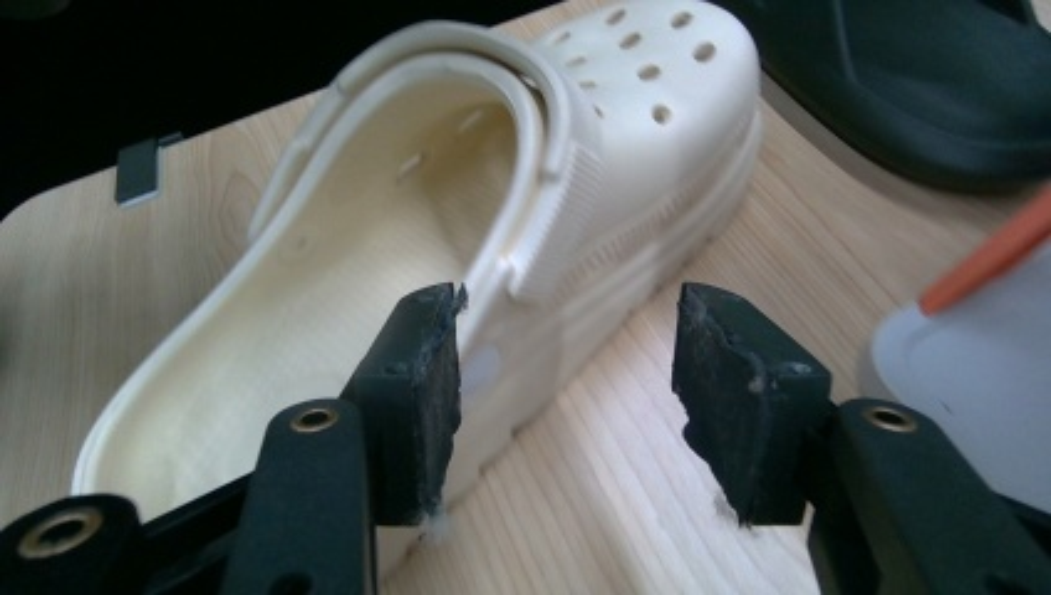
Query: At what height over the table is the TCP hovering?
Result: 3 inches
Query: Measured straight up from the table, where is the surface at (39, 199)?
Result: 0 inches
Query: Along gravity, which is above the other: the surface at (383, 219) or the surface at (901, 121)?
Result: the surface at (383, 219)
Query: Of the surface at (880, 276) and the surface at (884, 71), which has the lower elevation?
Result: the surface at (880, 276)
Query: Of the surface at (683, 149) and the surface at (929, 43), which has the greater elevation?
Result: the surface at (683, 149)
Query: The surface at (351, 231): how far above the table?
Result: 2 inches
